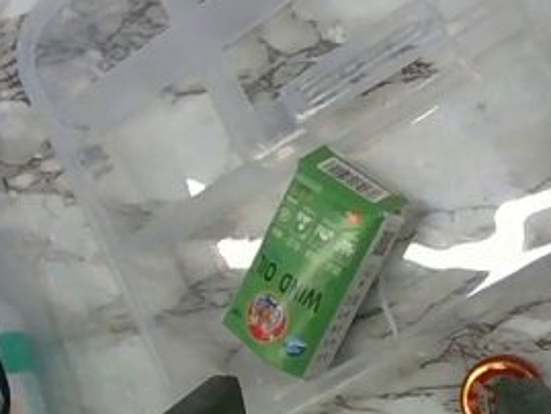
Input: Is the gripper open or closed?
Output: The gripper is open, with its two dark fingertips apart at the bottom of the view.
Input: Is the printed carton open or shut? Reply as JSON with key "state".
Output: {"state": "shut"}
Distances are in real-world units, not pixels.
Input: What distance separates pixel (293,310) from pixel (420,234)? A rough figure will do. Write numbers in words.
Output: Five centimetres.
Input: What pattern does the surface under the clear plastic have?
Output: It has a white marble pattern with dark grey and brownish veins.
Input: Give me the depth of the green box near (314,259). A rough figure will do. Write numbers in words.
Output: Twenty-four centimetres.
